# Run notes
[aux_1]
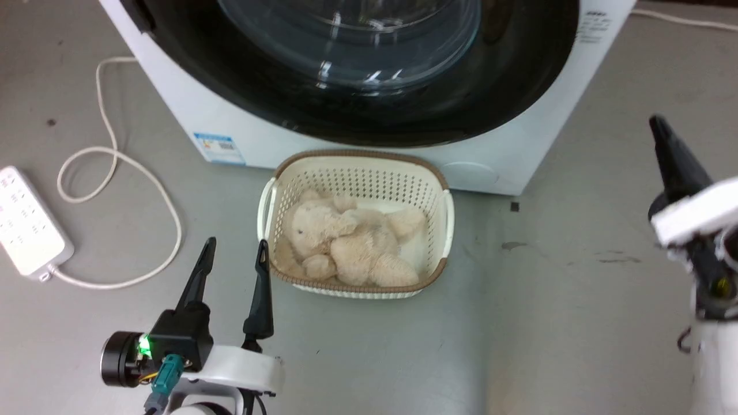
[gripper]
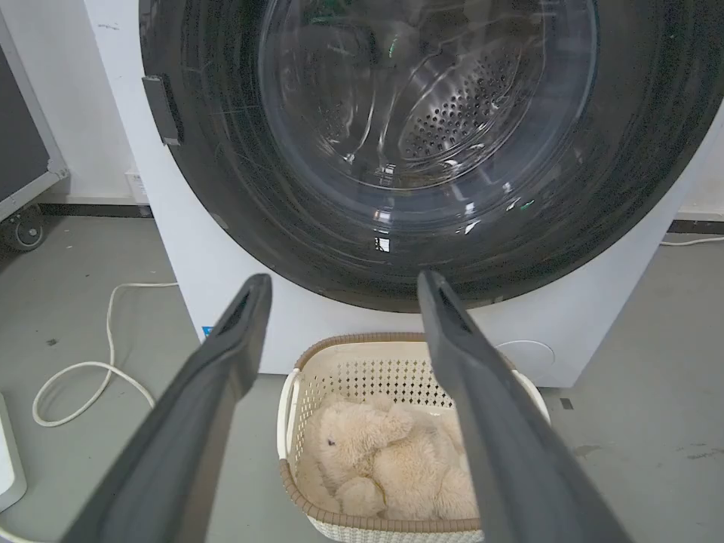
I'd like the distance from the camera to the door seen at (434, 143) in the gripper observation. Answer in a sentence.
The distance from the camera to the door seen at (434, 143) in the gripper observation is 416 mm.

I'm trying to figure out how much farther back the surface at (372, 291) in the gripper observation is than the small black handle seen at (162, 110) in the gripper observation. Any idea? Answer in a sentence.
Depth-wise, the surface at (372, 291) in the gripper observation exceeds the small black handle seen at (162, 110) in the gripper observation by 117 mm.

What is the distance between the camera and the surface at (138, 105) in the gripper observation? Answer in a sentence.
The surface at (138, 105) in the gripper observation sits 354 mm from the camera.

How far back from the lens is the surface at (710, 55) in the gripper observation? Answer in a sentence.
From the lens, the surface at (710, 55) in the gripper observation is about 268 mm away.

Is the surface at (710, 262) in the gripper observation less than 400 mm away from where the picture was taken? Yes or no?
no

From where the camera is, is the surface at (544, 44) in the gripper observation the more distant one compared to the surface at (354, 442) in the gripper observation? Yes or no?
no

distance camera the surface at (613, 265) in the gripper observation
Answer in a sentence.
The distance between the lens and the surface at (613, 265) in the gripper observation is 447 mm.

